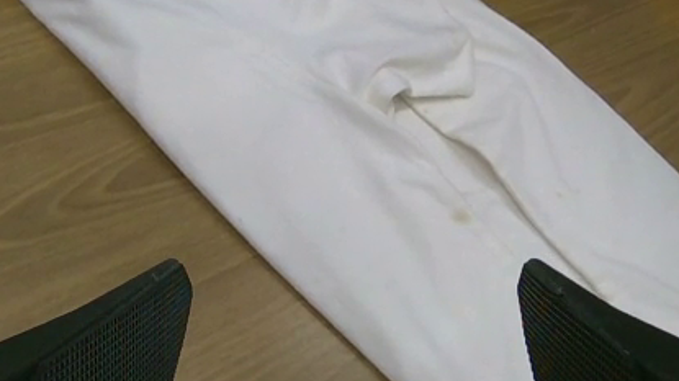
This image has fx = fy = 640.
Laterally, the white cloth @ [400, 149] lies away from the gripper tips by 0.020 meters right.
Depth-wise, along the approach, the white cloth @ [400, 149] lies in front of the fingers by 0.180 meters.
